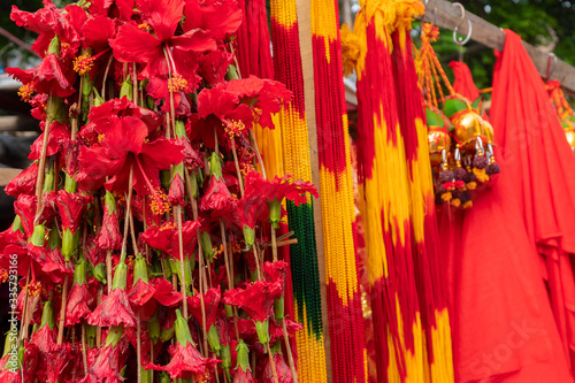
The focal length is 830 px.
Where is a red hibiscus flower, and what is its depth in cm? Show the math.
Position in the image: (128, 158)
Opposite edges: (79, 161), (182, 159)
Span in the image = √((182 − 79)² + (161 − 159)²) = 103 px
Actual span ≈ 10.0 cm
Depth = focal length × actual span / span in the image = 830 × 10.0 / 103 = 80.6 cm
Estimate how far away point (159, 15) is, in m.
0.847
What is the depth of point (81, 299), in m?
0.828
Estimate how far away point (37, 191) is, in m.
0.858
